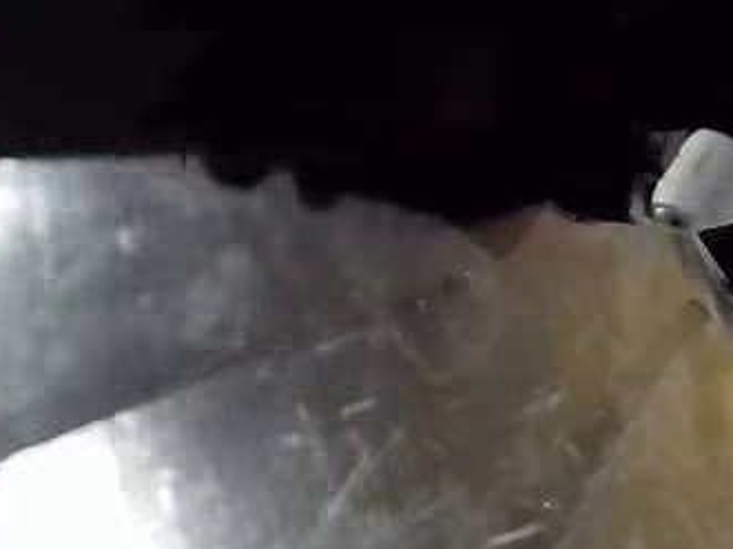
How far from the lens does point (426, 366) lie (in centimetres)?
8.3

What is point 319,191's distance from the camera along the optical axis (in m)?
0.075

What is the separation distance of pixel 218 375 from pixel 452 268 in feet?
0.115

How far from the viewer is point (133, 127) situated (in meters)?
0.063

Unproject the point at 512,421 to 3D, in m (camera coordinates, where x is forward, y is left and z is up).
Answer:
(0.091, -0.019, -0.019)

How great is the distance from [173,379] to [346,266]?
2.4 centimetres

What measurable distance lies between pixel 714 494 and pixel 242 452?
0.286 feet

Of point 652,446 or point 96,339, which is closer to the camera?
point 96,339

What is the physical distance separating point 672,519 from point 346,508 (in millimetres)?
67

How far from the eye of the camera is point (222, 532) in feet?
0.192

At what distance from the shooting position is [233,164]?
0.070m

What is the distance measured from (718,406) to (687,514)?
0.027 m

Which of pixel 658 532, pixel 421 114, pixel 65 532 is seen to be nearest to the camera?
pixel 65 532

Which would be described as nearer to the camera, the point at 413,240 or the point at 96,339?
the point at 96,339

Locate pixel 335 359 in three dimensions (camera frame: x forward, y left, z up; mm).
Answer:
(74, 3, -9)

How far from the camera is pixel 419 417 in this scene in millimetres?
79

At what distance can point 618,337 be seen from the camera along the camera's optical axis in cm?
11.1

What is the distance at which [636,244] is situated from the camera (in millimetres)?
119

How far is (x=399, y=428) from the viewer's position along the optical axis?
0.077m

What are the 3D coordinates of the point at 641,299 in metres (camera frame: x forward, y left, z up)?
(0.117, -0.046, -0.004)

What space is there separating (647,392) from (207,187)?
0.084m

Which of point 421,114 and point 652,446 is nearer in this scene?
point 421,114

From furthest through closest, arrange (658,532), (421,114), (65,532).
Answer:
(658,532), (421,114), (65,532)
